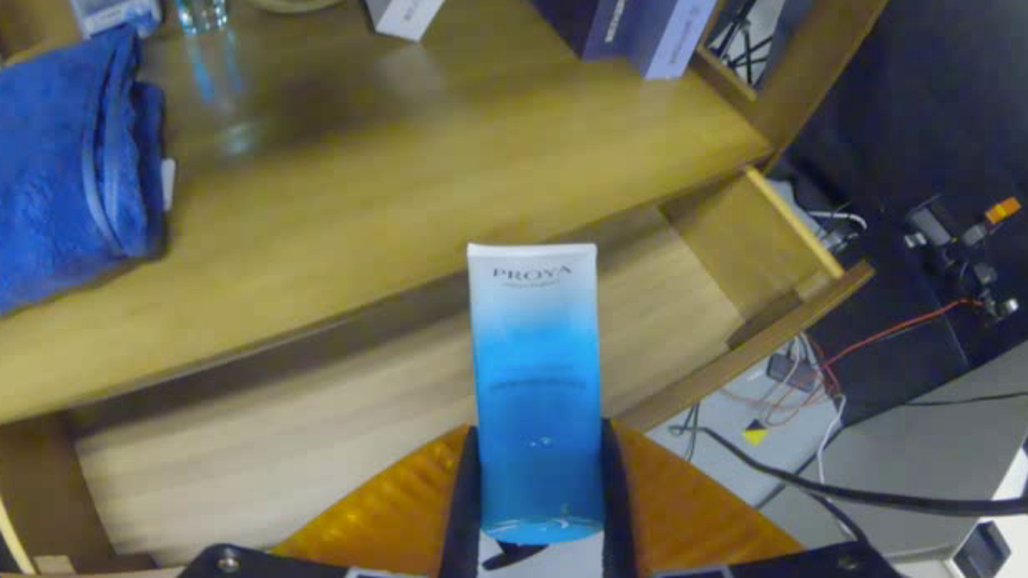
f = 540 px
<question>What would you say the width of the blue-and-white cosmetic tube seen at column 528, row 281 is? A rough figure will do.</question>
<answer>0.04 meters</answer>
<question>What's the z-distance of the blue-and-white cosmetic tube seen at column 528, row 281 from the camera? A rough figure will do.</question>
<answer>0.16 meters</answer>
